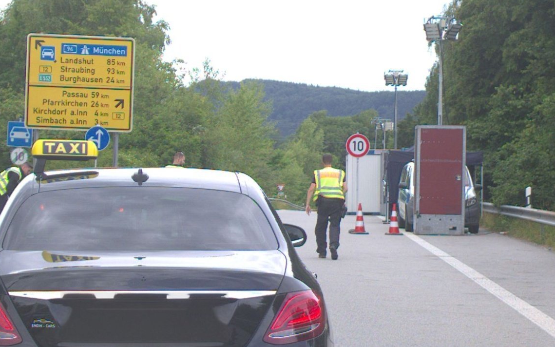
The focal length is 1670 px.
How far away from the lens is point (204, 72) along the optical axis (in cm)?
6409

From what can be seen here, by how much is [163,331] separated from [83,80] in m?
44.9

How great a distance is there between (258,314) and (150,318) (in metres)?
0.48

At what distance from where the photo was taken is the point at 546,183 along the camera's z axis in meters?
45.4

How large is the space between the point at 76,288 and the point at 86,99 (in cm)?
4493

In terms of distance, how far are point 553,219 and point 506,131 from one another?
21552 millimetres

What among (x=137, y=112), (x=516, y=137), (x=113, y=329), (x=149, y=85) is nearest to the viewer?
(x=113, y=329)

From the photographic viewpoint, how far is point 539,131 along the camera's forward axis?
55.6 meters

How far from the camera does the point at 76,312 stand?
7019 mm

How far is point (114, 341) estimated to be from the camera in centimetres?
710

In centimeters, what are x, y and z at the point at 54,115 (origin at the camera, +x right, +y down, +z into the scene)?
(-687, -178, 5145)

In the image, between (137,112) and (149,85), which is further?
(149,85)

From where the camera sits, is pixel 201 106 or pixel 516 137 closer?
pixel 516 137

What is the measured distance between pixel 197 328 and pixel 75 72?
4500cm

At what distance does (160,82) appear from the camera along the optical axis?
202 ft

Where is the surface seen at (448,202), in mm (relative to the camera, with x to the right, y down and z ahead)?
(4218, 721, 41214)

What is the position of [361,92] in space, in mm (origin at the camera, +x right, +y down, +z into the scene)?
(2105, -2005, 41801)

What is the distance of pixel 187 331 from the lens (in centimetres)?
718

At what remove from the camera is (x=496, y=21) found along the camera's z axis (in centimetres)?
6011

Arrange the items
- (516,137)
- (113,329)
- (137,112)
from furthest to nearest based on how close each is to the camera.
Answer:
(516,137), (137,112), (113,329)

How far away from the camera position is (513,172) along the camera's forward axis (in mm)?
47670

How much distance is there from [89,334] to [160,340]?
47 cm

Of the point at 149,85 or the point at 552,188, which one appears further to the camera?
the point at 149,85
